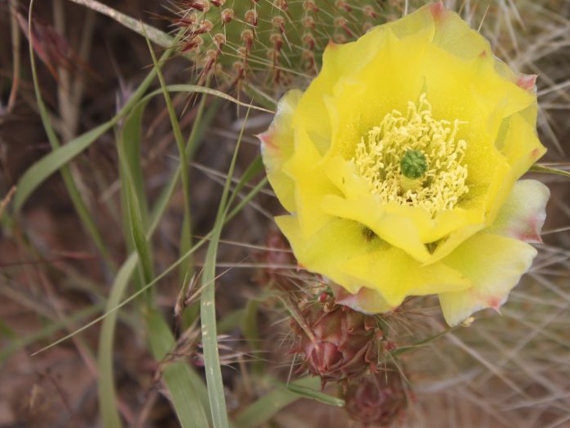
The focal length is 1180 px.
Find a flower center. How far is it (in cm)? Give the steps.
Position in the image: (415, 158)
Edges: (368, 132), (467, 190)
Size in the image = sqrt((467 - 368)^2 + (190 - 132)^2) = 115 px
Actual size: about 2.7 cm
Distance = focal length * actual size / size in the image = 1180 * 2.7 / 115 = 27.7 cm
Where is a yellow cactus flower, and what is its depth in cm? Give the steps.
Position in the image: (412, 168)
Edges: (387, 24), (448, 322)
Size in the image = sqrt((448 - 387)^2 + (322 - 24)^2) = 304 px
Actual size: about 6.7 cm
Distance = focal length * actual size / size in the image = 1180 * 6.7 / 304 = 26.0 cm
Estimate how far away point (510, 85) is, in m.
0.262
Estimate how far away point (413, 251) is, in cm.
24.7
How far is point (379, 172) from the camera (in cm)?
27.9
